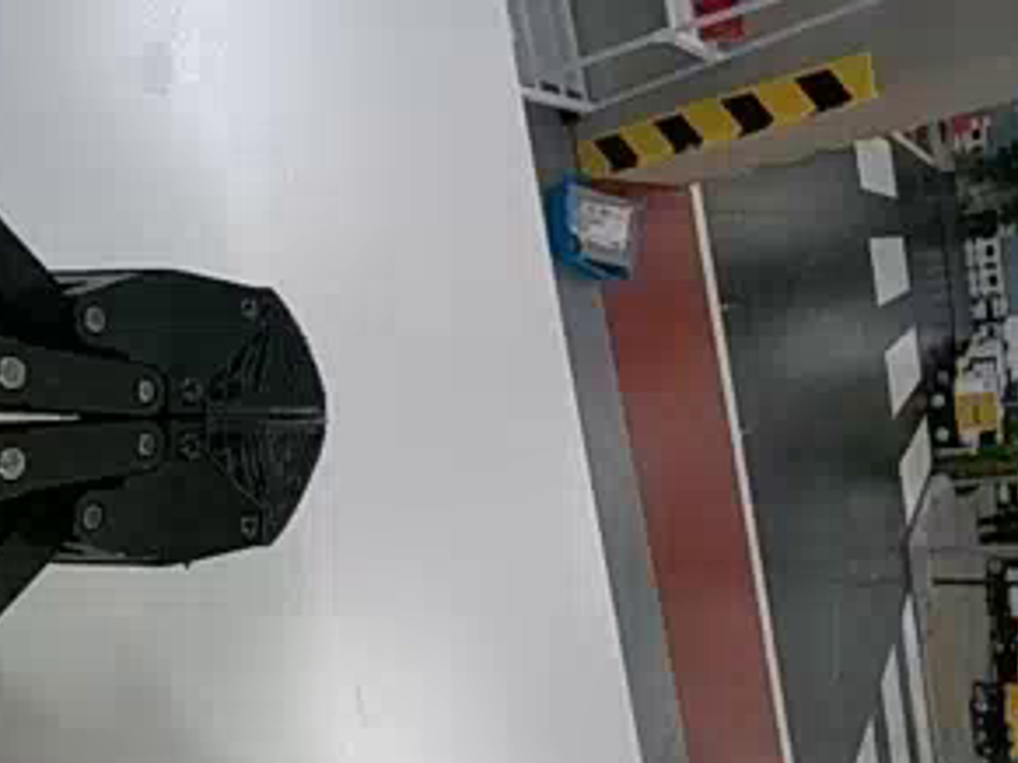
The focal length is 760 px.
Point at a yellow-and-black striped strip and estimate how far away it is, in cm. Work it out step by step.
Position in the image: (830, 85)
Edges: (583, 161), (871, 75)
Size in the image = √((871 − 583)² + (161 − 75)²) = 301 px
True size ≈ 77.4 cm
Depth = focal length × true size ÷ size in the image = 760 × 77.4 ÷ 301 = 195.4 cm
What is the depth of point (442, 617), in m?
0.372
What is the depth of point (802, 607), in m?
3.667
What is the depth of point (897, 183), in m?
7.721
